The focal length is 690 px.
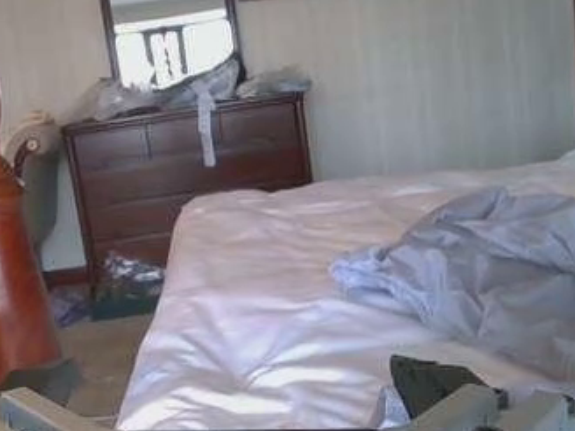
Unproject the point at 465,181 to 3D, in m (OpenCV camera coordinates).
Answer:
(0.429, -0.084, 1.760)

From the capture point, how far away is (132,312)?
3098 millimetres

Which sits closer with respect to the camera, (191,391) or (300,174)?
(191,391)

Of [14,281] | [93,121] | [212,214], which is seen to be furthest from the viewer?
[93,121]

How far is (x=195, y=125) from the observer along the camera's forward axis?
10.803ft

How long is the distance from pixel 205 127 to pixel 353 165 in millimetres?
1027

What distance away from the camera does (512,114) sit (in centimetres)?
400.4

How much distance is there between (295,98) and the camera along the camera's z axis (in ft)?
10.93

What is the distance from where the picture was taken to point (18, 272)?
0.78 meters

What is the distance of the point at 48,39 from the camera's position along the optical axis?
11.832ft

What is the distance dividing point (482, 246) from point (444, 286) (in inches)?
5.91

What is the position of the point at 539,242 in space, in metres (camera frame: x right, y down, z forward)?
(0.280, 0.030, 0.819)

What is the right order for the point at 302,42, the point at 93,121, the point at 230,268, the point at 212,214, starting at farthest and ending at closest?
the point at 302,42
the point at 93,121
the point at 212,214
the point at 230,268

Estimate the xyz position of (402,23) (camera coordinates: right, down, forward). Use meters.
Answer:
(0.611, -1.043, 3.845)

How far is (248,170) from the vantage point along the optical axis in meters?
3.36

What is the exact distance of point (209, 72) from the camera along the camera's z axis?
333.7cm

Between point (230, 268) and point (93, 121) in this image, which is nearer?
point (230, 268)

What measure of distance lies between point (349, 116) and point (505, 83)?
87.4 centimetres

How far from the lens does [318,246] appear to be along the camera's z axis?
3.951ft

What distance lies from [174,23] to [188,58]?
0.20 m

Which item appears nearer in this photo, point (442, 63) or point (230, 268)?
point (230, 268)

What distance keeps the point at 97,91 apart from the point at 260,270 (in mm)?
2504

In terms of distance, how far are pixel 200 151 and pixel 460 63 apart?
5.159ft
